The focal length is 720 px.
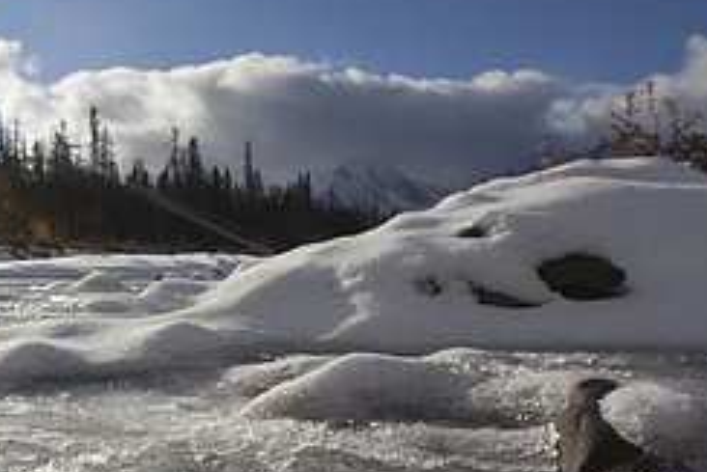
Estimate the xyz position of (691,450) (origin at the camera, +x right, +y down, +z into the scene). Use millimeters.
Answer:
(1194, 811, 2911)

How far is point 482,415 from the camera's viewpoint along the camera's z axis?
3.41 metres

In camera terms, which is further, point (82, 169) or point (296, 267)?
point (82, 169)

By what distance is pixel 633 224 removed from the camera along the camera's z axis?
645 centimetres

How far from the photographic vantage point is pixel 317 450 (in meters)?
2.71

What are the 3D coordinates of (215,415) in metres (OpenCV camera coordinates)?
(-0.64, 0.84, 3.25)

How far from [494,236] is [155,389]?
3390 mm

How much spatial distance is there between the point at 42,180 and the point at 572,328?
53.5 meters

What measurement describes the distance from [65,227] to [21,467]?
47629 millimetres

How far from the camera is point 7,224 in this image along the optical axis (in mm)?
44522

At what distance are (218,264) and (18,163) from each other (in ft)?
152

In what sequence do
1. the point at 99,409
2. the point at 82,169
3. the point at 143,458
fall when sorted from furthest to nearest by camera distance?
the point at 82,169
the point at 99,409
the point at 143,458

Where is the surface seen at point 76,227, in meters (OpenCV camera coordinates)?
(-19.19, -0.73, 47.70)

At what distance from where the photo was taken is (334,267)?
6.39m

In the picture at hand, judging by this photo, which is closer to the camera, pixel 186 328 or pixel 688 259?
pixel 186 328

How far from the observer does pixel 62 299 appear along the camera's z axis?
7567mm

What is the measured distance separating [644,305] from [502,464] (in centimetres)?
342

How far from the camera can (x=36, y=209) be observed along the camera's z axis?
1931 inches

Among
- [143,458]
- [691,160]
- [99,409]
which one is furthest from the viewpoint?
[691,160]

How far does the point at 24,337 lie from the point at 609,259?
4.54 metres

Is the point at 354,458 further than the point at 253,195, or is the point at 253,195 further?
the point at 253,195

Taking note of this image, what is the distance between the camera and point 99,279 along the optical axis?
9006 millimetres

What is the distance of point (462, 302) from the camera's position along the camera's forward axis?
229 inches
